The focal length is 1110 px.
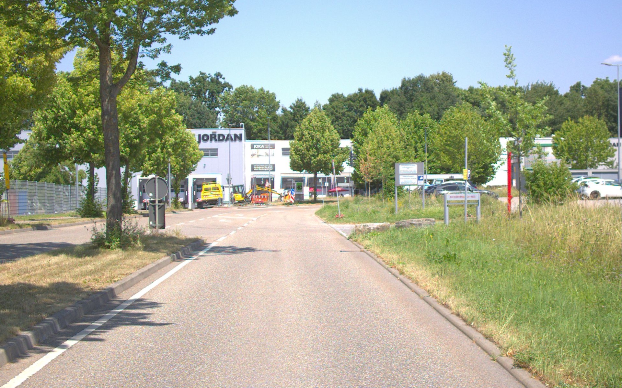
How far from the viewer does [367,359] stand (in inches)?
372

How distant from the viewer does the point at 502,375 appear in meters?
8.81

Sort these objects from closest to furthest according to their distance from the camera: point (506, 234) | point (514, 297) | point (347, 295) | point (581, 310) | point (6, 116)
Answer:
point (581, 310), point (514, 297), point (347, 295), point (506, 234), point (6, 116)

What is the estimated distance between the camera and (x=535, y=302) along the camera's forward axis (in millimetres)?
11767

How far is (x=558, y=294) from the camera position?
1276 cm

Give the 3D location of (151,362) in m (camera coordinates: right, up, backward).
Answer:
(-1.31, -1.43, -9.25)

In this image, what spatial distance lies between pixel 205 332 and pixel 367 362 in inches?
96.1

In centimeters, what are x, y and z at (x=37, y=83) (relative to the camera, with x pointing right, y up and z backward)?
(-852, 332, -3477)

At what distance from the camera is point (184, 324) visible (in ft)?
38.8

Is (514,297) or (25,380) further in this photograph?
(514,297)

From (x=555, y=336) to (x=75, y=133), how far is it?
151 ft

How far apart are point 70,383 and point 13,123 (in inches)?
1105

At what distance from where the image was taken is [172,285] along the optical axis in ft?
53.9

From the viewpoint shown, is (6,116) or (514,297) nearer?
(514,297)

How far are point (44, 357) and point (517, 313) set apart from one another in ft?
15.6

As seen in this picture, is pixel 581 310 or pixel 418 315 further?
pixel 418 315

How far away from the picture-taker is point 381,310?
522 inches

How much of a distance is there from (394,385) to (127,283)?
7.73 meters

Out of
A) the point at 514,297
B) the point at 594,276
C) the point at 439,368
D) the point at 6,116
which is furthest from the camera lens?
the point at 6,116

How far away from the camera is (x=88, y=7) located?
745 inches

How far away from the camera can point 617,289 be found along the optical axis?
1214 cm

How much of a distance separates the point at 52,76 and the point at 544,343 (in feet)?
98.5

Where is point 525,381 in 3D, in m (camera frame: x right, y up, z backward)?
(1.63, -1.43, -8.35)
